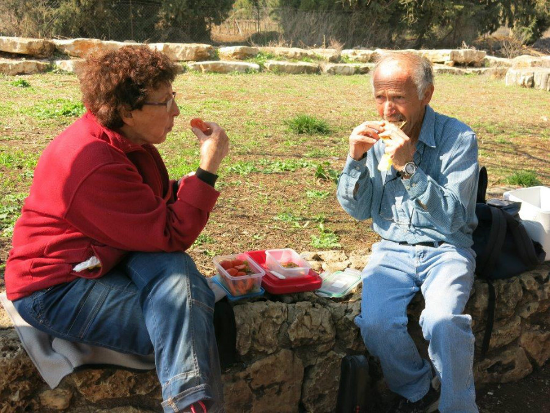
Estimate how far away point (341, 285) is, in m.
2.979
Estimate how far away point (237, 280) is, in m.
2.629
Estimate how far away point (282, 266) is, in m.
2.875
